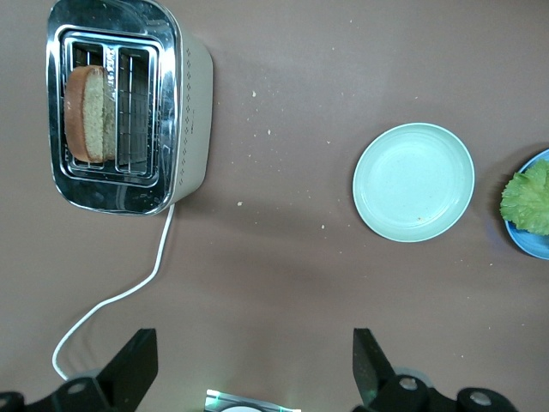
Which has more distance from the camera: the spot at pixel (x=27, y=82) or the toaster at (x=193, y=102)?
spot at pixel (x=27, y=82)
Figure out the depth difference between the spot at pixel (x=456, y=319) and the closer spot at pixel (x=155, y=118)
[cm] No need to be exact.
24
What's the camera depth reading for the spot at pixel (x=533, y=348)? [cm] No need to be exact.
63
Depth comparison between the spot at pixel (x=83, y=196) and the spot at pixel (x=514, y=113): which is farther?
spot at pixel (x=514, y=113)
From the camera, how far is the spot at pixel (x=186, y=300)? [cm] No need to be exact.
63
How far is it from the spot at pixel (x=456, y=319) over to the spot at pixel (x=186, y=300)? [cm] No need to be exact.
51
